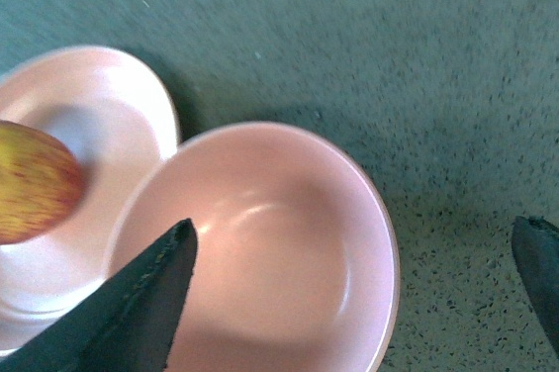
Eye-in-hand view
Measured from the fingertips, the apple is 21 cm away.
From the current fingertip position, the bowl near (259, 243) is reached by moving 4 cm left, 10 cm down and 9 cm forward.
The lateral offset of the plate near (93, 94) from the gripper fingertips is 17 cm left.
The axial distance from the jaws to the plate is 20 cm.
